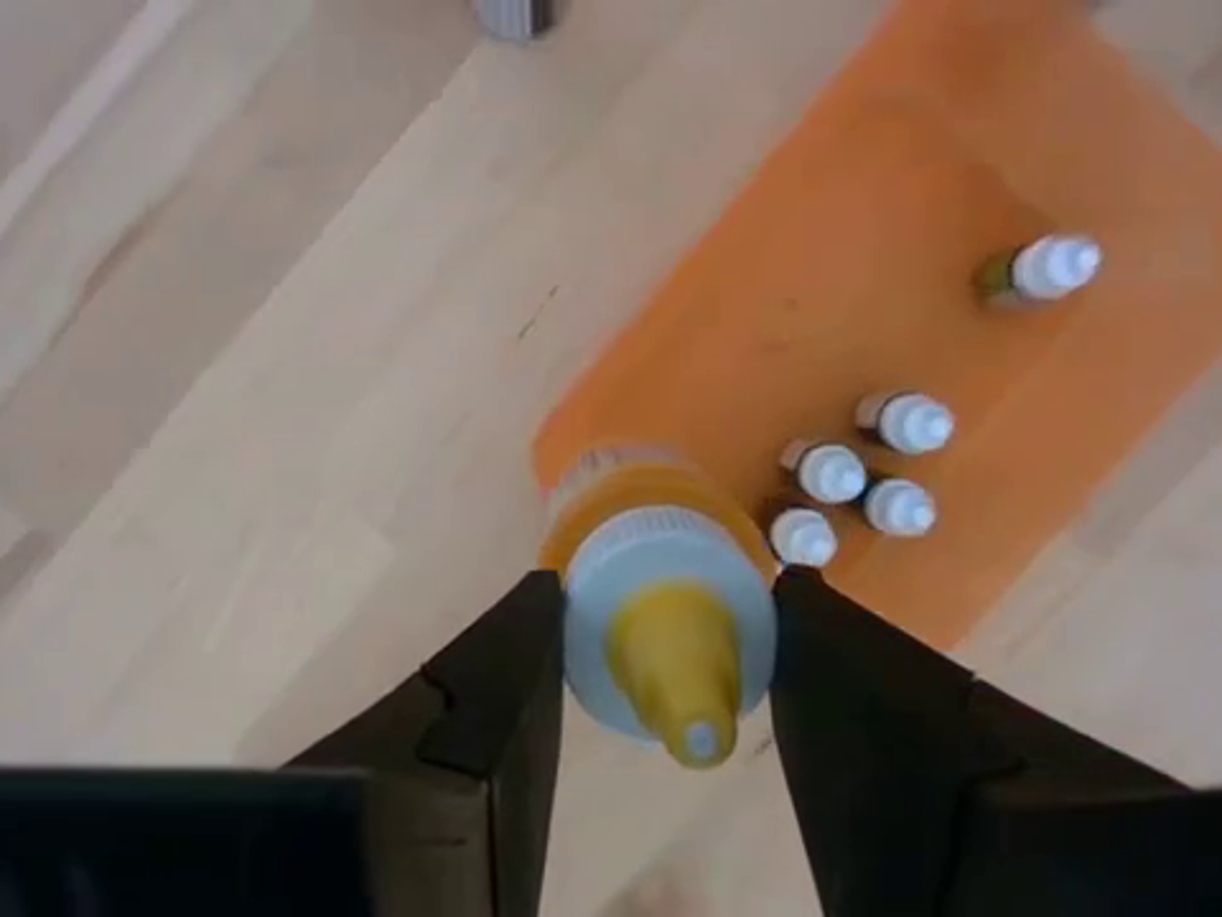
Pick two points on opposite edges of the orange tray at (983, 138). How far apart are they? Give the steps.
True span ≈ 15.9 cm
Edge pixels: (748, 188), (1090, 490)
Span in pixels = √((1090 - 748)² + (490 - 188)²) = 456 px
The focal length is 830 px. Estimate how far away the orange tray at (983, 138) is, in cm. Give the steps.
Depth = focal length × true span / span in pixels = 830 × 15.9 / 456 = 28.9 cm
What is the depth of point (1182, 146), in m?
0.275
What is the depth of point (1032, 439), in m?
0.285
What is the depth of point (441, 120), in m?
0.275
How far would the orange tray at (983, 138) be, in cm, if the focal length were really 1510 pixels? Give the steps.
Depth = focal length × true span / span in pixels = 1510 × 15.9 / 456 = 52.7 cm
